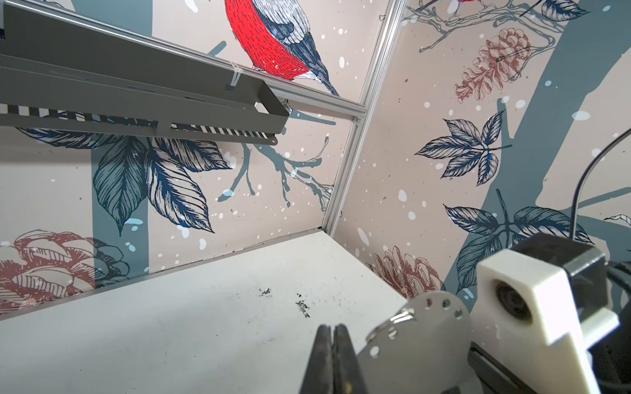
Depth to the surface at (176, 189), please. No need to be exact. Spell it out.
five hundred sixty-eight millimetres
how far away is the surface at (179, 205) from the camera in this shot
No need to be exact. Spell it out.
five hundred eighty-five millimetres
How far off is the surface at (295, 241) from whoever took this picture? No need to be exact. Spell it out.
eight hundred twenty-four millimetres
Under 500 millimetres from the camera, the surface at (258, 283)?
nope
